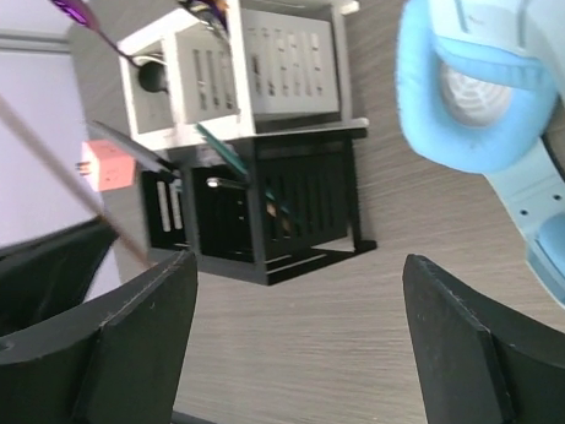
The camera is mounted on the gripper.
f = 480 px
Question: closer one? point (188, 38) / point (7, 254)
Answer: Point (7, 254).

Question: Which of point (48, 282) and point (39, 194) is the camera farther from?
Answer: Point (39, 194).

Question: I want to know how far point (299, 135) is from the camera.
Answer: 37.5 centimetres.

